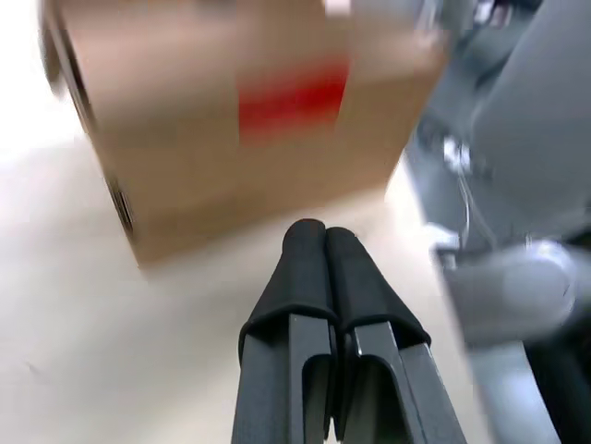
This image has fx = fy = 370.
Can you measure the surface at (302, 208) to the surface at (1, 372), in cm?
About 15.1 centimetres.
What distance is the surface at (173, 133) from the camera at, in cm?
About 12.8 centimetres.
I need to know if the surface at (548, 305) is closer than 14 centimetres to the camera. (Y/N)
N.
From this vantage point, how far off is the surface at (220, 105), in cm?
About 12.9 centimetres.
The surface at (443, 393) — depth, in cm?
About 5.8 centimetres.
